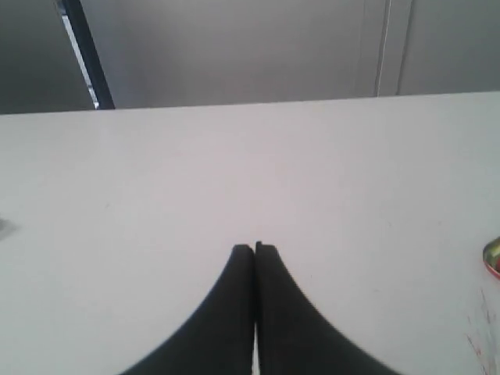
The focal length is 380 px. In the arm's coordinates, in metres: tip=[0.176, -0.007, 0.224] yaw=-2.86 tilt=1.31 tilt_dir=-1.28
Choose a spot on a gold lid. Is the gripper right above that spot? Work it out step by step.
Gold lid: pixel (492, 256)
Where the gripper would land: below the picture
Offset right in the picture ≈ 0.242 m
Offset up in the picture ≈ 0.193 m
Picture right, in the arm's axes = (cos(yaw), sin(yaw)) = (cos(-2.86), sin(-2.86)) = (-0.961, -0.278)
Picture up, in the arm's axes = (-sin(yaw), cos(yaw)) = (0.278, -0.961)
Move = offset right × picture right + offset up × picture up = 0.242 × (-0.961, -0.278) + 0.193 × (0.278, -0.961) = (-0.179, -0.253) m
Goal = tip + move = (0.176, -0.007) + (-0.179, -0.253) = (-0.003, -0.260) m
Length of the move = √((-0.179)² + (-0.253)²) = 0.310 m
Lined up (within 0.02 m)? 0.310 ≥ 0.02, so no
